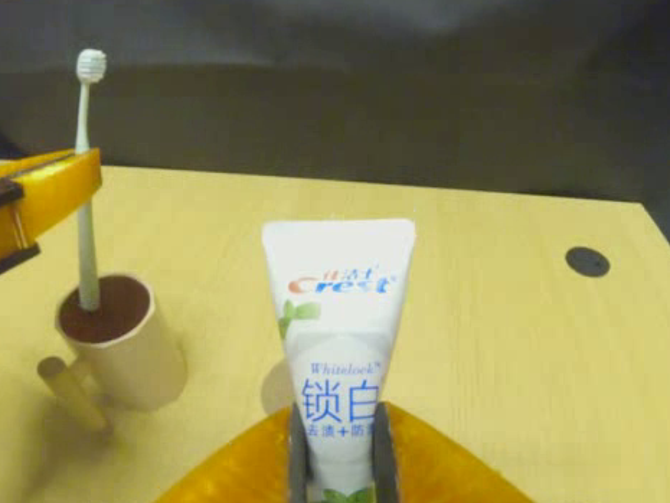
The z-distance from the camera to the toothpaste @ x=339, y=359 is 126 millimeters.
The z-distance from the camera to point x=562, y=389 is 360 millimeters.
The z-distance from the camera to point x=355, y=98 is 538 millimeters.
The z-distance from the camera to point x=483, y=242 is 528 millimeters.
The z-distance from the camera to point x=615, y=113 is 463 millimeters.
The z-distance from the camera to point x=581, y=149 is 515 millimeters.
